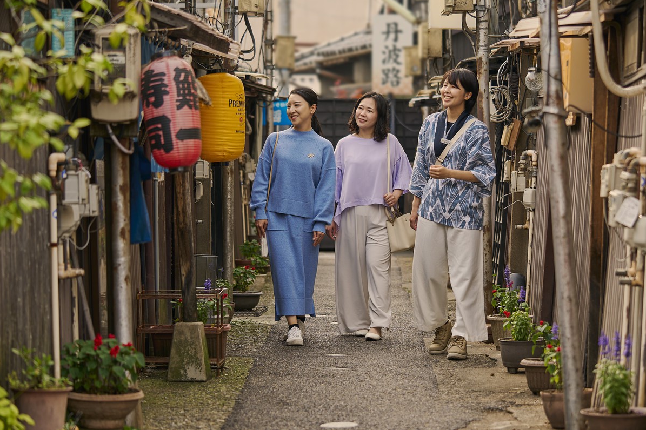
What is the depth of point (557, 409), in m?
7.180
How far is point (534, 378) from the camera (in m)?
8.352
